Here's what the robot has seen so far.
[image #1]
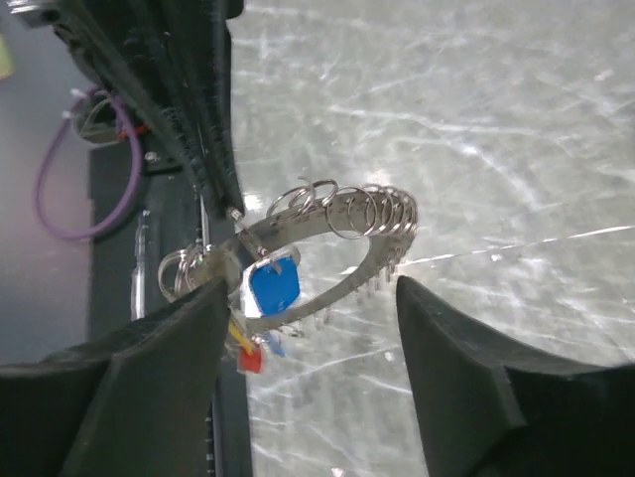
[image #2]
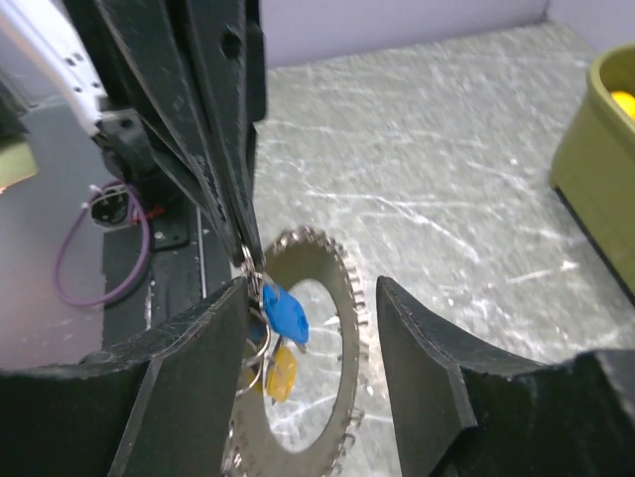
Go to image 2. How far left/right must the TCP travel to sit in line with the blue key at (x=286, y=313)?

left 1.1 cm

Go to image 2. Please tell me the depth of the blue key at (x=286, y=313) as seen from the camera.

16.5 cm

